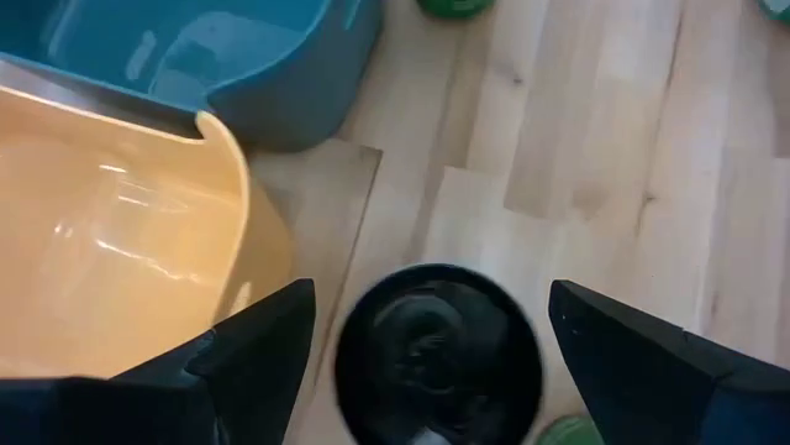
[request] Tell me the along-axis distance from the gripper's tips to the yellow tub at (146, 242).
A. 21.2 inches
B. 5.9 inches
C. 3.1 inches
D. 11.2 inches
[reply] B.
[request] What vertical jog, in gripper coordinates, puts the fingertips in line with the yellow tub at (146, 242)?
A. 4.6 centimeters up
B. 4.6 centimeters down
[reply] B.
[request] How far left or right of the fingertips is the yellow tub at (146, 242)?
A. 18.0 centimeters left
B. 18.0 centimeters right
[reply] A.
